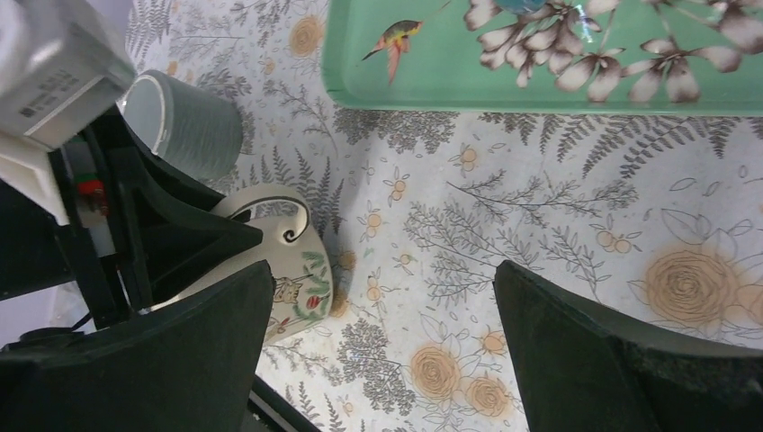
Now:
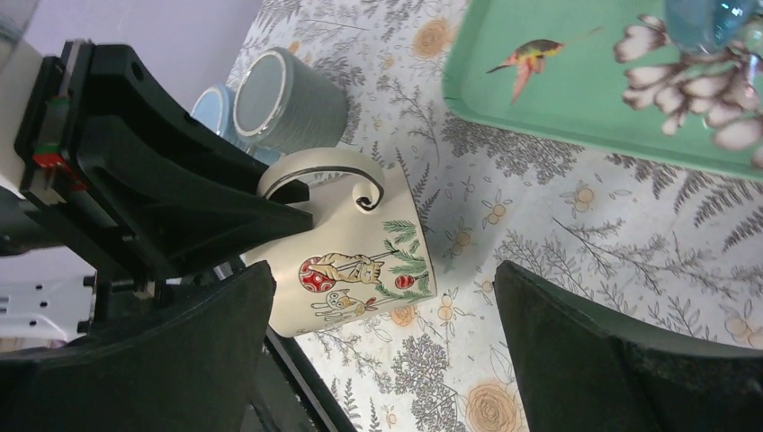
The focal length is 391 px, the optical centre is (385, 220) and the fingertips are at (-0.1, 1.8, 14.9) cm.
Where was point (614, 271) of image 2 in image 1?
[506, 217]
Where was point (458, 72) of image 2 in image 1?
[335, 64]
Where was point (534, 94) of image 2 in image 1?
[407, 73]
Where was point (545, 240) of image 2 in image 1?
[445, 204]
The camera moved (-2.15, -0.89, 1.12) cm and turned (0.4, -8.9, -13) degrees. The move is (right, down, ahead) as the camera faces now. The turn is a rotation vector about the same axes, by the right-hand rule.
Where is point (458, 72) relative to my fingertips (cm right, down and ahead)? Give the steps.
Same point in image 1: (335, 64)
Lens distortion: small
Corrected for the turn = (335, 64) rotated by (-0.4, 8.9, 13) degrees = (431, 67)
Shift in x = 431 - 458 = -27 px
Pixels from centre = 431 - 385 = 46 px
Depth = (focal length * move right - pixels from centre * move ahead) / shift = (391 * (-2.15) - 46 * 1.12) / (-27) = (-840.65 - 51.52) / (-27) = -892.17 / (-27) = 33.0 cm
Right of the camera = (x - centre x) * depth / focal length = (458 - 385) * 33.0 / 391 = 6.2 cm
Down from the camera = (y - centre y) * depth / focal length = (72 - 220) * 33.0 / 391 = -12.5 cm
Offset = (right, down, depth) - fingertips = (6.2, -12.5, 33.0) - (-0.1, 1.8, 14.9) = (6.3, -14.3, 18.1) cm
Between the fingers? no
